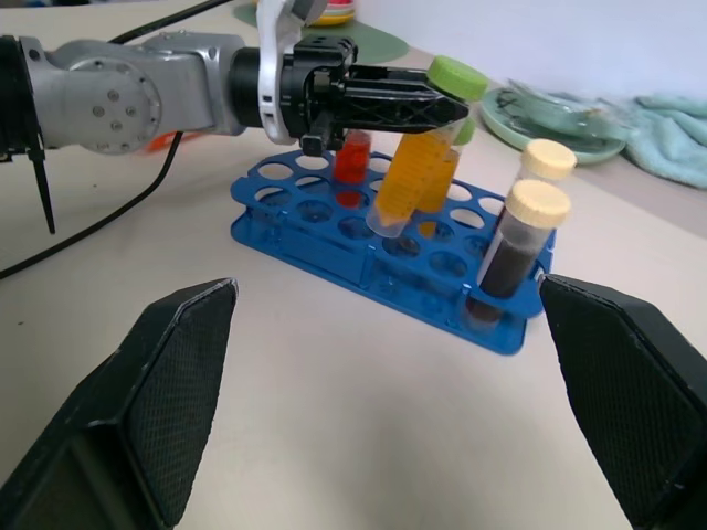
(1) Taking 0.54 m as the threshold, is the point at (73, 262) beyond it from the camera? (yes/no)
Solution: no
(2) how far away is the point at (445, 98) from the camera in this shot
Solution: 0.230 m
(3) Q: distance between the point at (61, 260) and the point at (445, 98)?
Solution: 0.278 m
